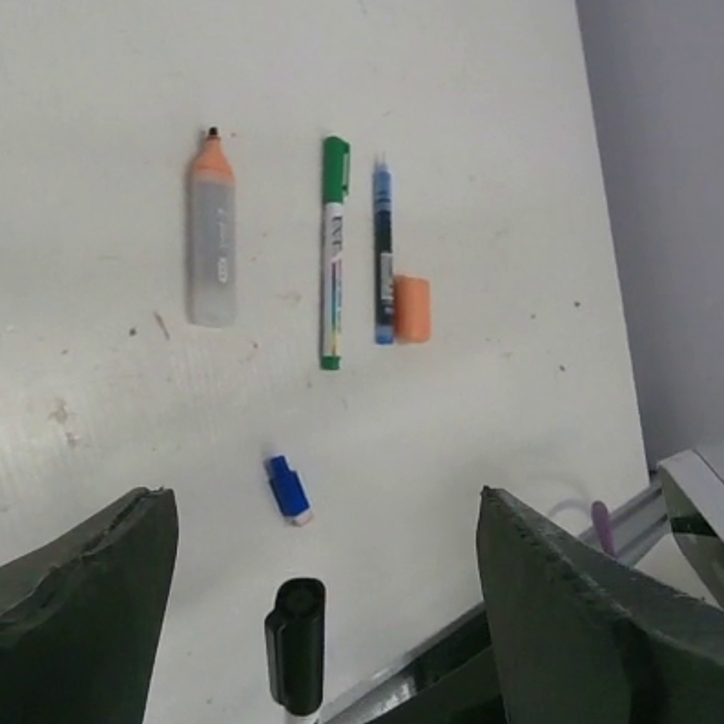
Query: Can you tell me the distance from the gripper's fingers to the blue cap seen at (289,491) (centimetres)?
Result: 24.4 cm
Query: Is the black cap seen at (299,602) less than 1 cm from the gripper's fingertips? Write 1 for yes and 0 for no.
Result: 0
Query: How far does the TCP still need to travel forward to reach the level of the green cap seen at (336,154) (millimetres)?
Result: 312 mm
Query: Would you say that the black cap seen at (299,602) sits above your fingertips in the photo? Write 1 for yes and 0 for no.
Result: 0
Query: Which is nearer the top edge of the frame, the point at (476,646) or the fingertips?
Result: the fingertips
